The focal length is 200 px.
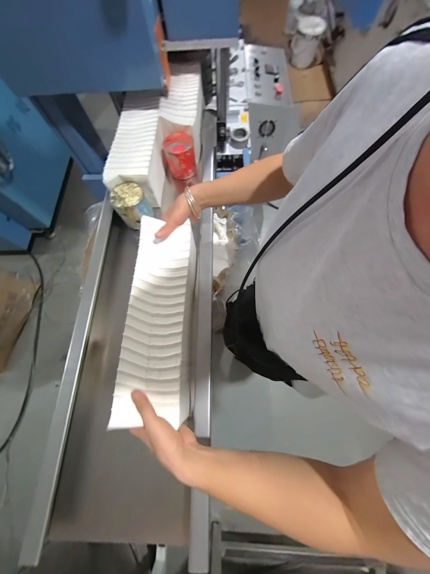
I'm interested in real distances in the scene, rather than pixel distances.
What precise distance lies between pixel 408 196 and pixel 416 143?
3.5 cm

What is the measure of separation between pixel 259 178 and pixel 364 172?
10.89 inches

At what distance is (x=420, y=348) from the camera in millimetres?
140

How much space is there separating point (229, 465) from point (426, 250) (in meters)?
0.327

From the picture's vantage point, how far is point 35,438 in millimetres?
1062

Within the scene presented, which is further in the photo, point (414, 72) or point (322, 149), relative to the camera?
point (322, 149)

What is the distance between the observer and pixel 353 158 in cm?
18.7

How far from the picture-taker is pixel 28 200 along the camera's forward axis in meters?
1.322

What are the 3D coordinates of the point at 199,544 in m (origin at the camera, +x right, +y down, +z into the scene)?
(-0.025, 0.425, 0.337)

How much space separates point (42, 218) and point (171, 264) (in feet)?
5.136

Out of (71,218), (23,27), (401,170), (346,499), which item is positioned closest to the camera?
(401,170)

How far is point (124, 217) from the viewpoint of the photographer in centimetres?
53.6

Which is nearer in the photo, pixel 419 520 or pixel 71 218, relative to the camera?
pixel 419 520

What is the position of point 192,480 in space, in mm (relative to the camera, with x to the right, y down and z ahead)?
(-30, 253, 266)

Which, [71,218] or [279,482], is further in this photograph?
[71,218]

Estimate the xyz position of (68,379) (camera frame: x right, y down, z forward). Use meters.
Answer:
(-0.304, 0.193, 0.424)

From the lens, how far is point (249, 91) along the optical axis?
1.008m

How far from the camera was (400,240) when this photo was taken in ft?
0.463

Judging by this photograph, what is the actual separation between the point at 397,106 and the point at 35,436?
5.539 ft

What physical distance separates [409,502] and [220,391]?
3.822 ft

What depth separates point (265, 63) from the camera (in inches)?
42.26

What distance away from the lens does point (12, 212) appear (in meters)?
1.300

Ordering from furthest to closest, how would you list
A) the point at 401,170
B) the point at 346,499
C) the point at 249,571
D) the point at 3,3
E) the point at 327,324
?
the point at 249,571 > the point at 3,3 > the point at 346,499 > the point at 327,324 > the point at 401,170
